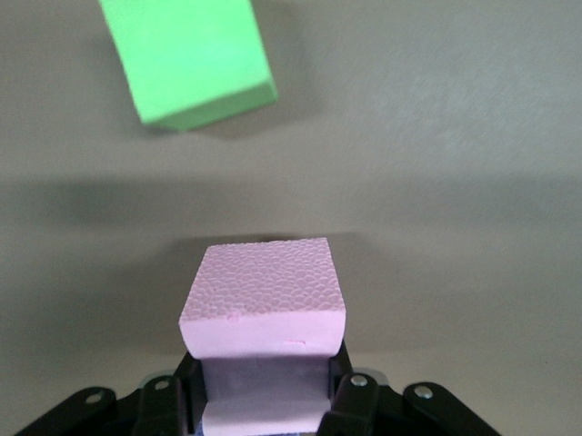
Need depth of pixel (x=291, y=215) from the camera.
around 21.7 cm
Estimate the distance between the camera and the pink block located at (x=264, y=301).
around 12.9 cm
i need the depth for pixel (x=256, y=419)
around 14.0 cm
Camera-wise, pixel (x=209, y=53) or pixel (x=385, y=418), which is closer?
pixel (x=385, y=418)
